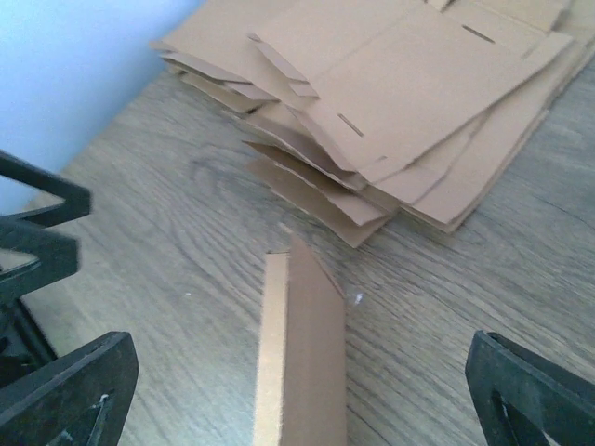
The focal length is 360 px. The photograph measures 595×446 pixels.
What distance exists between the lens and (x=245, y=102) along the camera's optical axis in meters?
0.506

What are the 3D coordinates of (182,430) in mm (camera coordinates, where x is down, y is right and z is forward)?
(199, -108, 344)

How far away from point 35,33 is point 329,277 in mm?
559

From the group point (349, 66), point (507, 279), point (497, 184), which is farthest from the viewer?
point (349, 66)

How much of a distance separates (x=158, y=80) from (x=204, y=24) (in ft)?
0.413

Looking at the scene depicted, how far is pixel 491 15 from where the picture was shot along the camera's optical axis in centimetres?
44.3

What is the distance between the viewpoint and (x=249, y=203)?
0.441 metres

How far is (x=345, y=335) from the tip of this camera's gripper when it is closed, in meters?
0.262

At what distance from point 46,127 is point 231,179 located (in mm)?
363

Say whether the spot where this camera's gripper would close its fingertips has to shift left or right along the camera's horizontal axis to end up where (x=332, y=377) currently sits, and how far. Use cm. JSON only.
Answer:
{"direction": "right", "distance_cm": 2.8}

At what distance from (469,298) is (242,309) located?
0.222 metres

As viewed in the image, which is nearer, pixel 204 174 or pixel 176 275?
pixel 176 275

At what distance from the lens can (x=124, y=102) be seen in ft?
2.181

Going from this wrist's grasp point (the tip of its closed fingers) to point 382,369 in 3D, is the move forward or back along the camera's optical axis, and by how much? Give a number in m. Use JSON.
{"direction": "forward", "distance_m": 0.226}

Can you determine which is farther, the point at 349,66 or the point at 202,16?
the point at 202,16

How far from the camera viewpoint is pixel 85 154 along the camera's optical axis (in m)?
0.572

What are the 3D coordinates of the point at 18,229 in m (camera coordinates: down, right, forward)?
(0.003, -0.106, 0.137)

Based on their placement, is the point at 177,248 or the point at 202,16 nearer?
the point at 177,248

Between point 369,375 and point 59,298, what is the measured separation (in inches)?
15.52

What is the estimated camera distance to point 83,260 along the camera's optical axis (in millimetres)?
475

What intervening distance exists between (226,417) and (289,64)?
1.460 ft

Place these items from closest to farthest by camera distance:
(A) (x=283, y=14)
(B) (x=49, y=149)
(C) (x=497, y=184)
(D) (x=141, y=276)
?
(C) (x=497, y=184), (D) (x=141, y=276), (A) (x=283, y=14), (B) (x=49, y=149)

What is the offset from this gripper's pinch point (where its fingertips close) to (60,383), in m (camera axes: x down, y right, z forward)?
(-0.003, -0.048, -0.025)

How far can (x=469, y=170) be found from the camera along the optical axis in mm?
373

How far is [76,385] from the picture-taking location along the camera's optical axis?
7.5 cm

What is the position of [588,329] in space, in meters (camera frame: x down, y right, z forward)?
(0.087, 0.238, 0.292)

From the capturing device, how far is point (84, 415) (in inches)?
3.14
